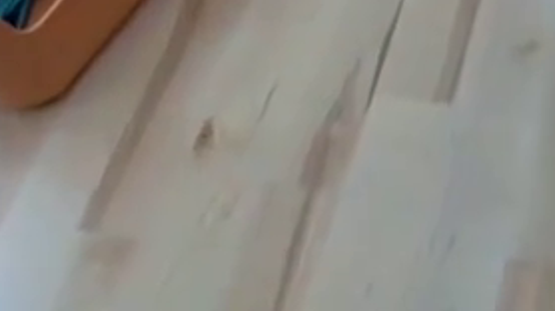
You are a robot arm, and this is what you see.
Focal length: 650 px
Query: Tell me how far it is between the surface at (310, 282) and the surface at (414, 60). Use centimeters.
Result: 13.7
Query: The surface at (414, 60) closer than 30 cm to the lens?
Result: no
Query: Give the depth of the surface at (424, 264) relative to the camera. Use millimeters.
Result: 294
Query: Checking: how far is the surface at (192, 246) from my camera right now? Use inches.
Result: 13.1
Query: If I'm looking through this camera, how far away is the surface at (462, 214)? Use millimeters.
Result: 302
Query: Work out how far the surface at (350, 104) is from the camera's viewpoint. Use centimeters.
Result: 35.2
